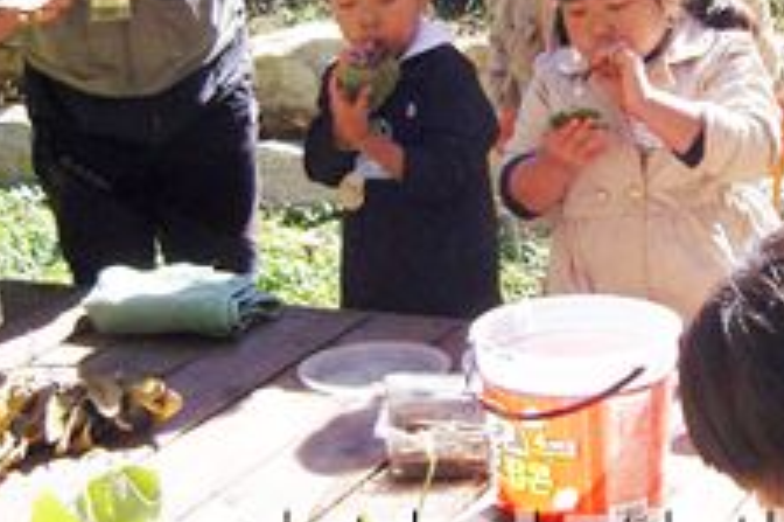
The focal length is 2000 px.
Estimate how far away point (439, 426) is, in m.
2.441
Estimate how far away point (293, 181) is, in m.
6.570
